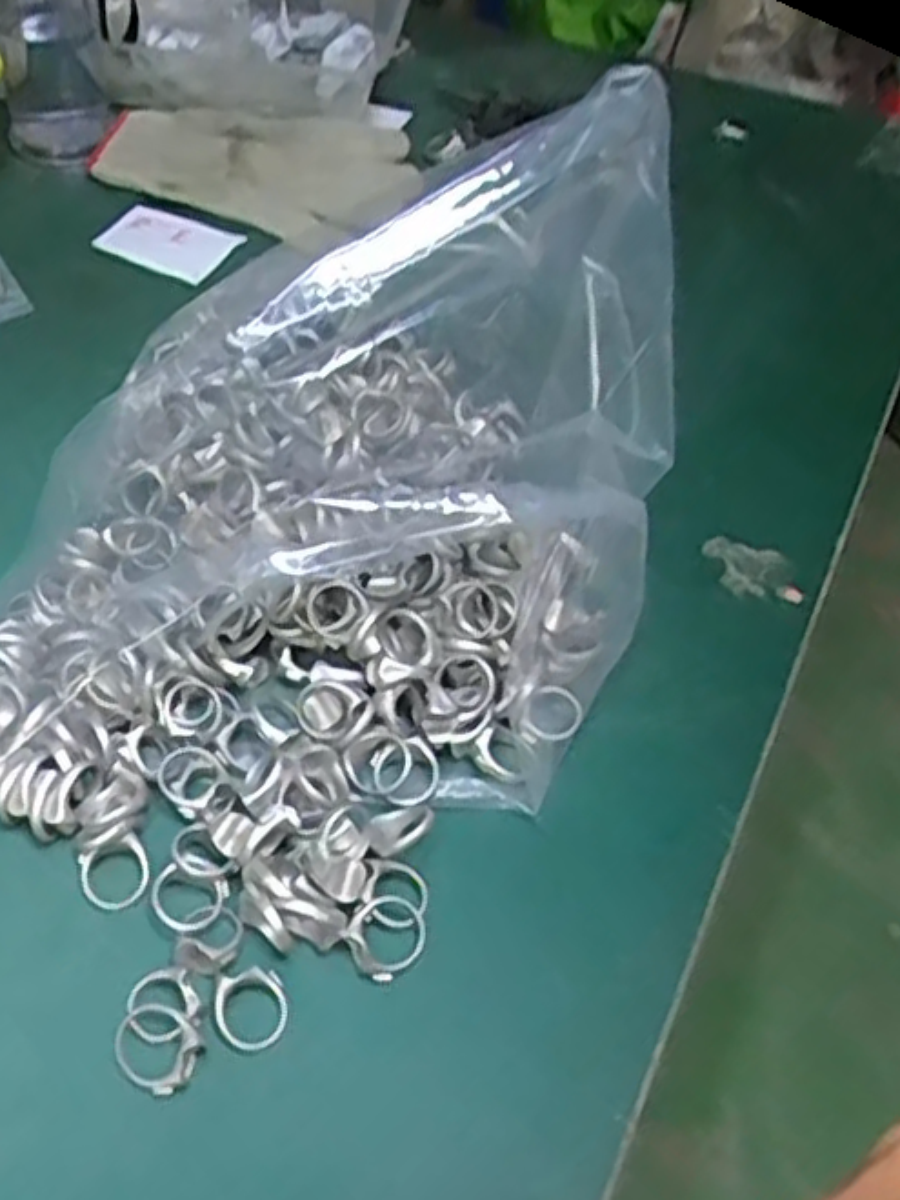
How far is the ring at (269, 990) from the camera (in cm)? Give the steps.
Edge pixels: (252, 966), (252, 1053)
True size ≈ 2.8 cm
Size in pixels = 1053 - 966 = 87 px
Focal length ≈ 1110 px
Depth = focal length × true size / size in pixels = 1110 × 2.8 / 87 = 35.7 cm
